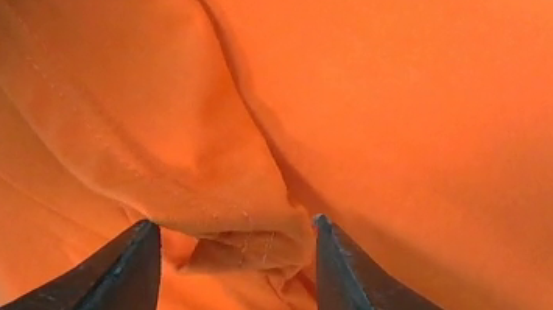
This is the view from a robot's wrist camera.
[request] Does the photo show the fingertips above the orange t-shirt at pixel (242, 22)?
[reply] No.
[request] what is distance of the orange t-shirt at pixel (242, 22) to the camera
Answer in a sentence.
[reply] The orange t-shirt is at a depth of 7.4 inches.
